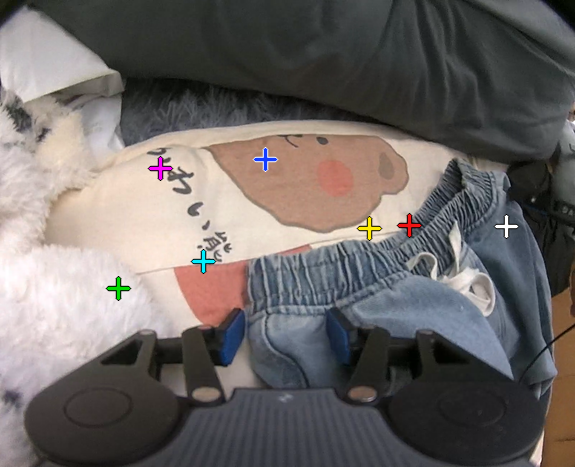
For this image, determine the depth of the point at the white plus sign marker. 9.5 in
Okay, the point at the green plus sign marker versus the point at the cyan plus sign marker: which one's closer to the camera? The point at the green plus sign marker
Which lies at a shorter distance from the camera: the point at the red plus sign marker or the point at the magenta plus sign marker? The point at the magenta plus sign marker
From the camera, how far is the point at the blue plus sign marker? 8.2 in
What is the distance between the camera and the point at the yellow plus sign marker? 9.0 in
